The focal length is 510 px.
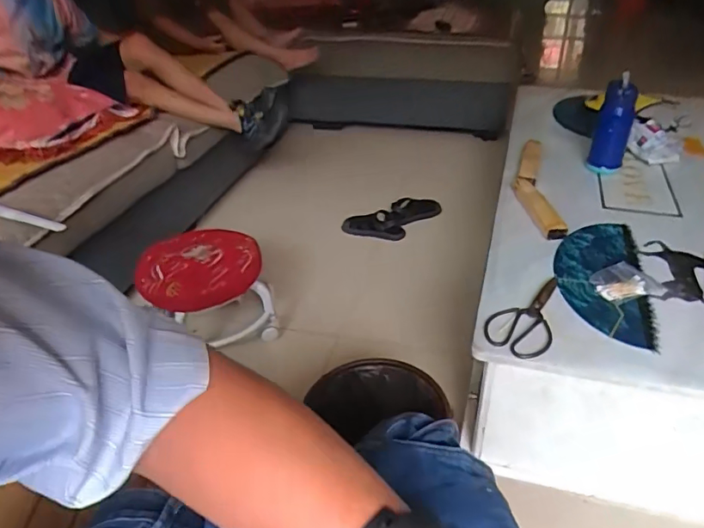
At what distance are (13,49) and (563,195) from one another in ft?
4.893

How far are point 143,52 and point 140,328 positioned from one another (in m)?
1.496

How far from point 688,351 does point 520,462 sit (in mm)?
348

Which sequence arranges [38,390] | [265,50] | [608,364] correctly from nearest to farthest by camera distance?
1. [38,390]
2. [608,364]
3. [265,50]

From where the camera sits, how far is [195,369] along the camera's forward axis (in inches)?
12.07

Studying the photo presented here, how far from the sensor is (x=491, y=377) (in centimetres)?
77.7

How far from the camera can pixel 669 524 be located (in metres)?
0.800

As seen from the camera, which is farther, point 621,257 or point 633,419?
point 621,257

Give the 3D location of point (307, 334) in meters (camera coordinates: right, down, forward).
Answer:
(-0.118, 0.191, 1.384)

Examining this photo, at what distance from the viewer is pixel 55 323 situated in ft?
0.884

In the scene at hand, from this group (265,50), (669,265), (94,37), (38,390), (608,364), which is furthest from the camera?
(265,50)

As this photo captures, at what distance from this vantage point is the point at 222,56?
79.81 inches

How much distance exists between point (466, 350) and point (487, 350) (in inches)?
20.51

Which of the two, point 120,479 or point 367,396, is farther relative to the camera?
point 367,396

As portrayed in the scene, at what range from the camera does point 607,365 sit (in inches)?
27.83

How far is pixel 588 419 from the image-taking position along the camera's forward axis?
0.794 metres

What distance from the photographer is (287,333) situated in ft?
4.604

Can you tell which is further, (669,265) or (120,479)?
(669,265)

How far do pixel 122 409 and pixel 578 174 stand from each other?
3.602ft

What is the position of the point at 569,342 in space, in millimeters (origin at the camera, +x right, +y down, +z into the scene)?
(327, 118, 740)

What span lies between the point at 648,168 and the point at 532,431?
74.5 centimetres

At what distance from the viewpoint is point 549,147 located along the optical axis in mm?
1206

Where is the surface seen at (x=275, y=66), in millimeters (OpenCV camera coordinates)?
(-274, -716, 1873)
